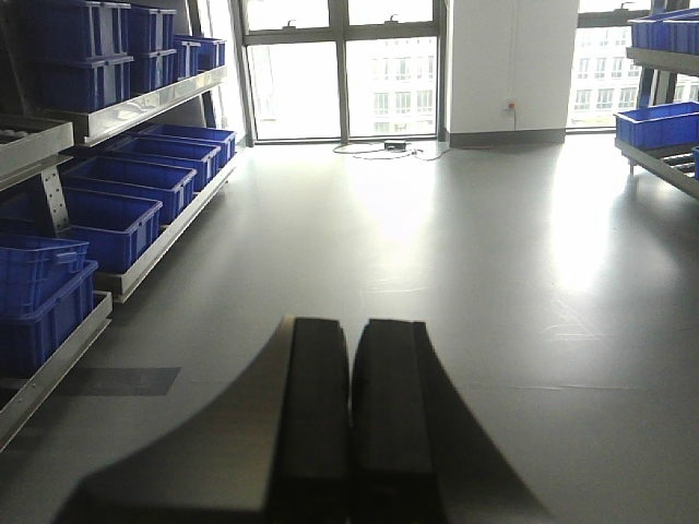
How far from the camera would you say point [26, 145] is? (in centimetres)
150.7 cm

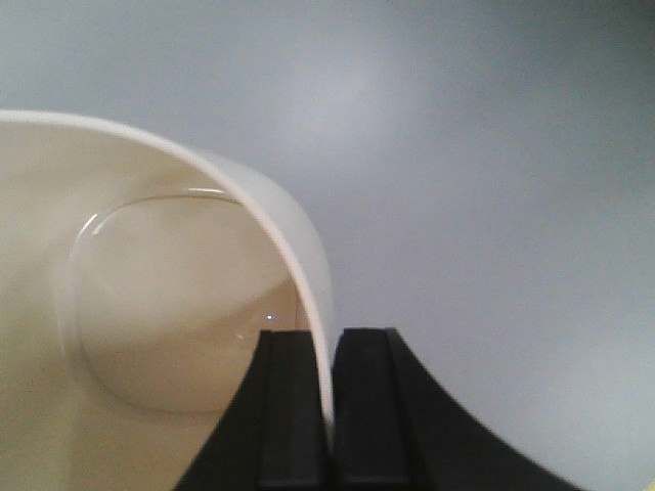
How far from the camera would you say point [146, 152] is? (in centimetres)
15.6 cm

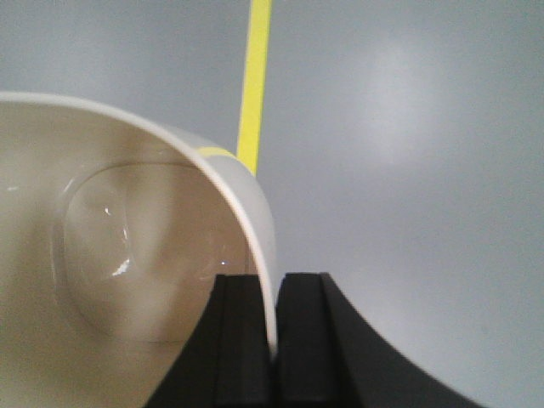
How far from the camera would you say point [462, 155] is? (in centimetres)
111.8 cm

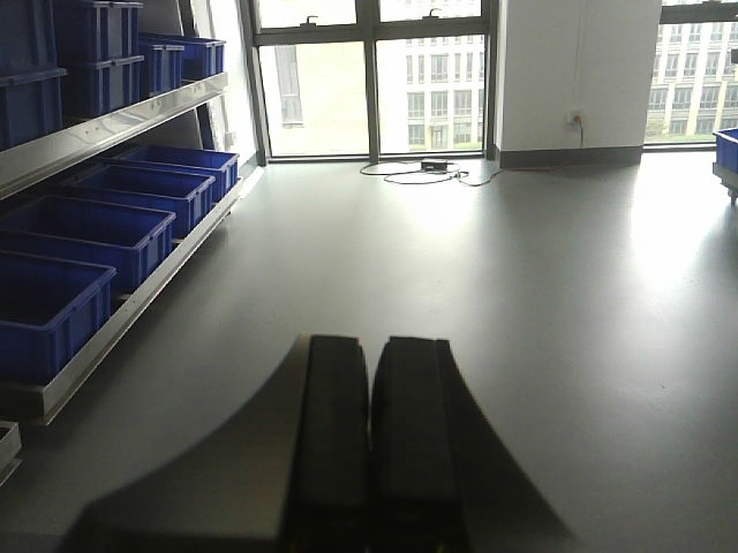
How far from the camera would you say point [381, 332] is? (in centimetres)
196.2 cm

